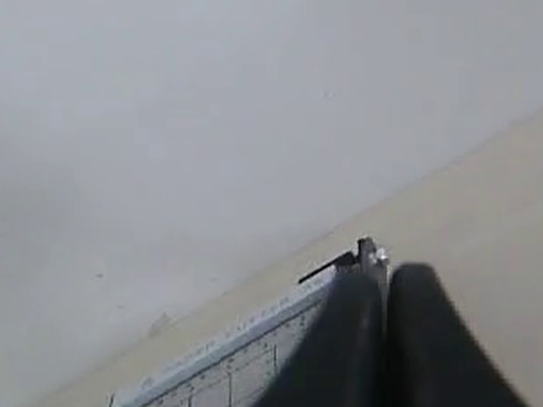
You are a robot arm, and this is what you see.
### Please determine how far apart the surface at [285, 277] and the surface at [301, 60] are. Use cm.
16.7 centimetres.

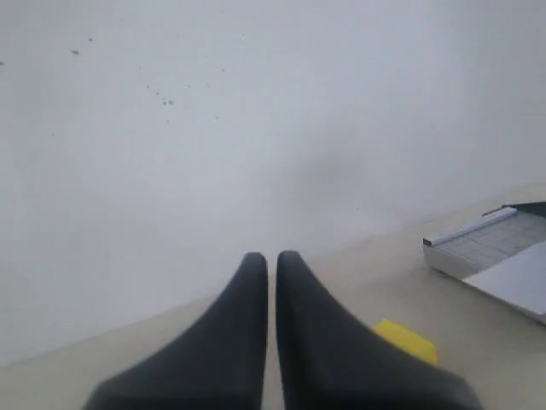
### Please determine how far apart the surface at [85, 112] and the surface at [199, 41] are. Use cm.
19.1 centimetres.

